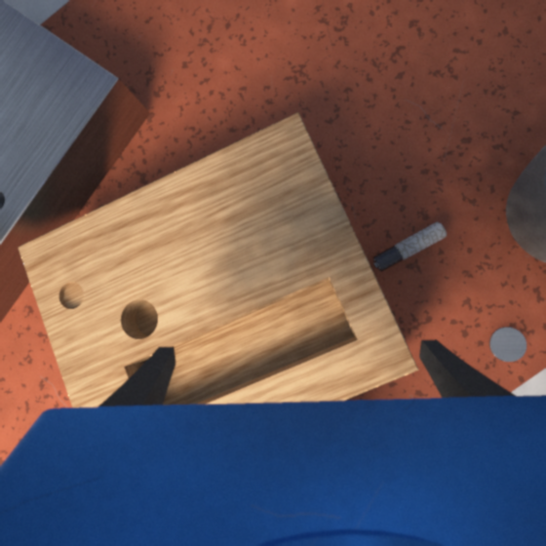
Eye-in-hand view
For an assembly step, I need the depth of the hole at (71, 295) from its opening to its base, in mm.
~4 mm
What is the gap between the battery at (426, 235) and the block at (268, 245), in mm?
~9 mm
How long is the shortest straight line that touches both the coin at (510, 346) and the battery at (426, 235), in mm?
~62 mm
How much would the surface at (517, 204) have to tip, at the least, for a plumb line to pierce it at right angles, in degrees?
~81 deg
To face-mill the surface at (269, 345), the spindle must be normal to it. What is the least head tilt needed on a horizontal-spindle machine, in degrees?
~90 deg
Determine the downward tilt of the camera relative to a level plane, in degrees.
~81 deg
